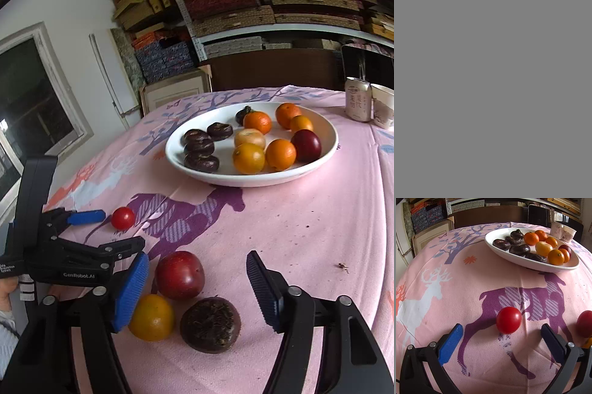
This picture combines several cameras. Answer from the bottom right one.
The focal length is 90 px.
To grasp the small red tomato at (x=508, y=320), the gripper must open about 1.1 inches.
